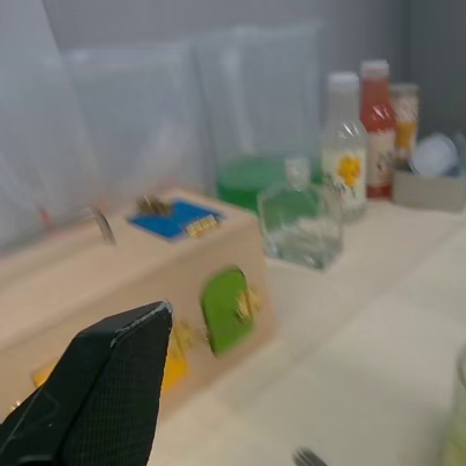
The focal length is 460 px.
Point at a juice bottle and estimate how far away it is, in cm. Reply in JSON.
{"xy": [375, 110], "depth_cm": 65.7}
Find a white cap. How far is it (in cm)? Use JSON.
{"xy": [345, 81], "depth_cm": 57.7}
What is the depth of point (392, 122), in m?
0.67
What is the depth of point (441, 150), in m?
0.62
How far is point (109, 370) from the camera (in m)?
0.07
